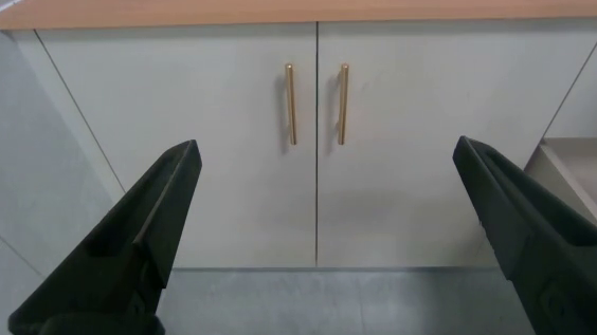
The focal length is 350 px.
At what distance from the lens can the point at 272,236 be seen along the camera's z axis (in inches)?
31.76

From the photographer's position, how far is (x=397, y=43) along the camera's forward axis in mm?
474

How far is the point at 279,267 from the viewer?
986 mm

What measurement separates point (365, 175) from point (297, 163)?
13.5cm

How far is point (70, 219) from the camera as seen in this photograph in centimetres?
59.6

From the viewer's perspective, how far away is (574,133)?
0.58m

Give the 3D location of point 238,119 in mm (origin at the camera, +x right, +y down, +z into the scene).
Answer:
(-100, -79, 570)

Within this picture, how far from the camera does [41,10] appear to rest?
17.69 inches

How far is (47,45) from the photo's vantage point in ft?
1.59

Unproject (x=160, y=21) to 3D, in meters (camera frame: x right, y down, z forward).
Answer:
(-0.183, -0.193, 0.451)

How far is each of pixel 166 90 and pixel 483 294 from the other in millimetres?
949

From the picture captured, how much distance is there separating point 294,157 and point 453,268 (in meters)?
0.66

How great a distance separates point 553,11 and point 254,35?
38.7 centimetres

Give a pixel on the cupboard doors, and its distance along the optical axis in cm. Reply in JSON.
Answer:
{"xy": [315, 182], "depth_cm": 67.5}

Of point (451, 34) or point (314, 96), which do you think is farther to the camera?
point (314, 96)

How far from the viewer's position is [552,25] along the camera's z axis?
45.3 cm

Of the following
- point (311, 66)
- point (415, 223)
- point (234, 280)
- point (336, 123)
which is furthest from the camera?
point (234, 280)

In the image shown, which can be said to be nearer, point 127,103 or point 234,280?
point 127,103
